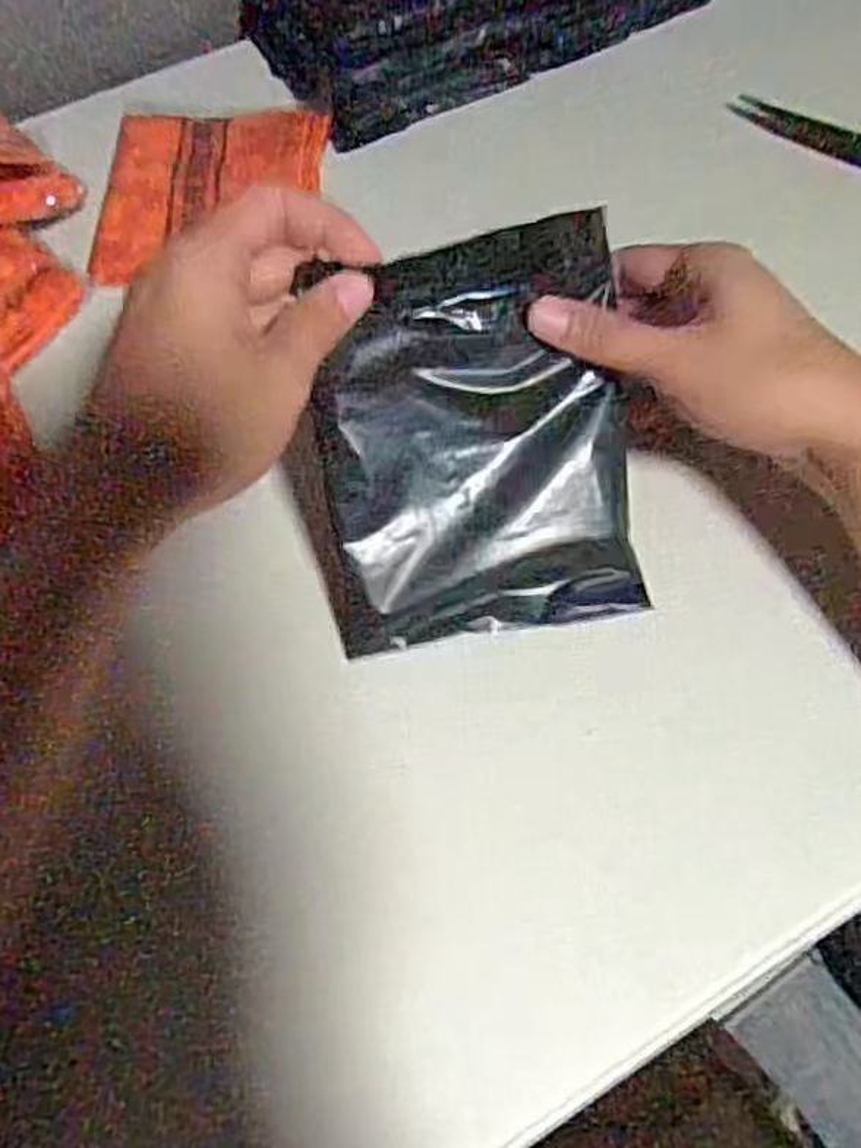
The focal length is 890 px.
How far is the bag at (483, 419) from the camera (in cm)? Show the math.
Edges: (431, 252), (492, 632)
Actual size ≈ 15.8 cm
Size in pixels = √((492 - 431)² + (632 - 252)²) = 385 px
Depth = focal length × actual size / size in pixels = 890 × 15.8 / 385 = 36.5 cm
